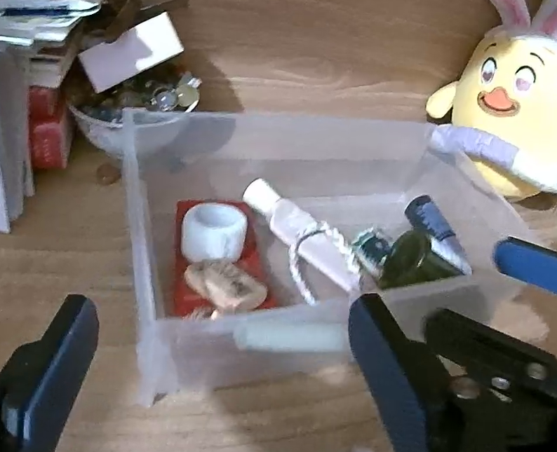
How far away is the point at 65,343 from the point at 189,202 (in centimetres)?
23.1

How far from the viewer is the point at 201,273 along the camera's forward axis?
230 mm

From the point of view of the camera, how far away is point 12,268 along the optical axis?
238 millimetres

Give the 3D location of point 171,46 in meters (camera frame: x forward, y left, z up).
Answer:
(0.289, 0.077, 0.131)

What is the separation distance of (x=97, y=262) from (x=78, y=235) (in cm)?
2.8

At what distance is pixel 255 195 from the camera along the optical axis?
0.315 meters

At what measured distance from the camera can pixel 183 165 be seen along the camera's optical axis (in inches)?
11.63

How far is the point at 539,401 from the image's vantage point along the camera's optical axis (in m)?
0.106

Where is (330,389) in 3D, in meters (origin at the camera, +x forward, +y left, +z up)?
(0.237, -0.032, -0.095)

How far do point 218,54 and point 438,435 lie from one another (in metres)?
0.374

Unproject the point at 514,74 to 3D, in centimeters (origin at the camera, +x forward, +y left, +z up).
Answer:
(35.6, -23.5, 14.0)

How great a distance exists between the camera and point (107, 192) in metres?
0.311

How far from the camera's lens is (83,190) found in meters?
0.304

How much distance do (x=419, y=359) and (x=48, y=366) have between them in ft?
0.266

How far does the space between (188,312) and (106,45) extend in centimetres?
19.7

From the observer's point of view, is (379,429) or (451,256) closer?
(379,429)

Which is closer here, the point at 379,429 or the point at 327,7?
the point at 379,429

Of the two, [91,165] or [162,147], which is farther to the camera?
[91,165]

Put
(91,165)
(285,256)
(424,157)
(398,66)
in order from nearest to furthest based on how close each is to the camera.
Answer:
1. (285,256)
2. (91,165)
3. (424,157)
4. (398,66)

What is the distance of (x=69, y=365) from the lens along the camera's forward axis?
88 millimetres

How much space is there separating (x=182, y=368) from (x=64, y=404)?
106 mm

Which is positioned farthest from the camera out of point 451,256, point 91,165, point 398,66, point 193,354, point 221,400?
point 398,66

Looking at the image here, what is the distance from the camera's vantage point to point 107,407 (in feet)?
0.645
